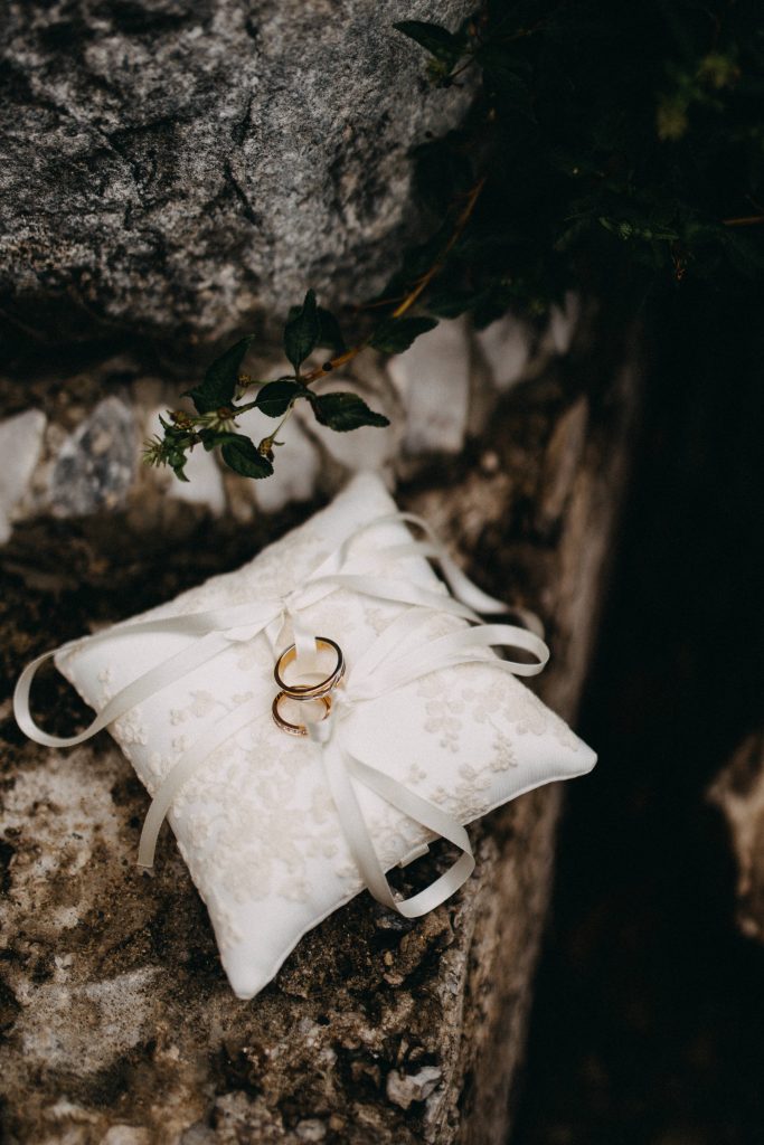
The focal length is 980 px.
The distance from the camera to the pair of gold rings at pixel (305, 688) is 0.29 m.
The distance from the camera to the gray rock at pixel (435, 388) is 0.40 m.
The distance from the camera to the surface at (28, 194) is 0.31 m.
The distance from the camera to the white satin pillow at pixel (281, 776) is 0.29 m.
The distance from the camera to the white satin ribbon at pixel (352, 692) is 0.30 m.
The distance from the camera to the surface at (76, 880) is 0.32 m.
